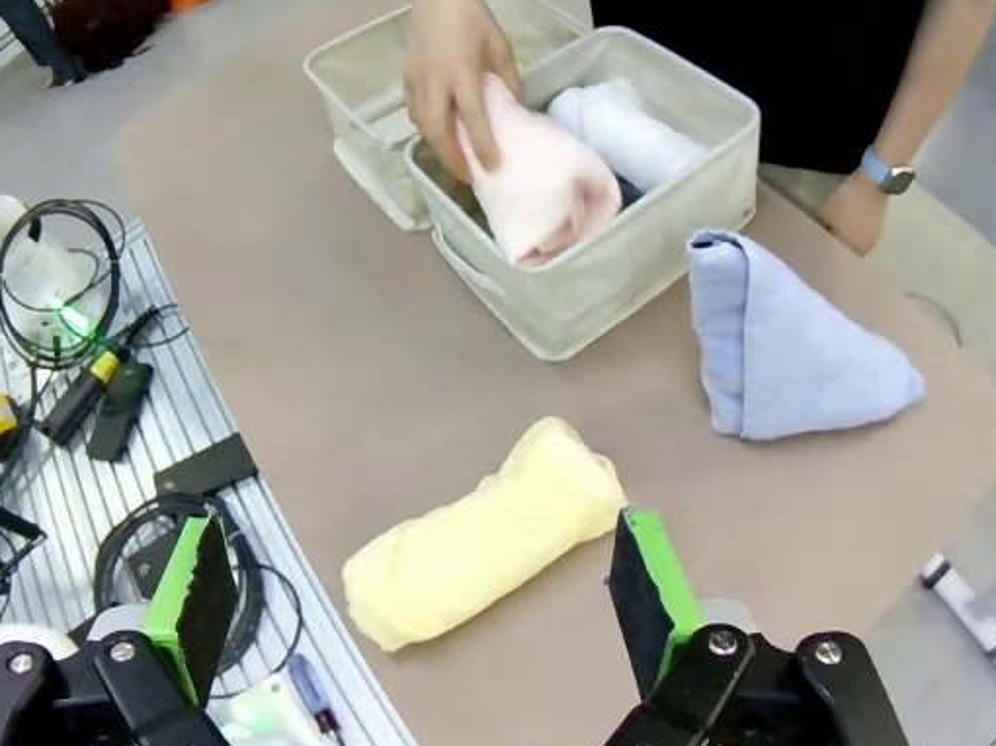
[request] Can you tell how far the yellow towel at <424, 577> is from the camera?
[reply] The depth is 49.8 cm.
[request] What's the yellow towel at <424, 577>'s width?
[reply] Best guess: 7.9 cm.
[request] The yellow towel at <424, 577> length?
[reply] I'd put the yellow towel at <424, 577> at 22.8 cm.
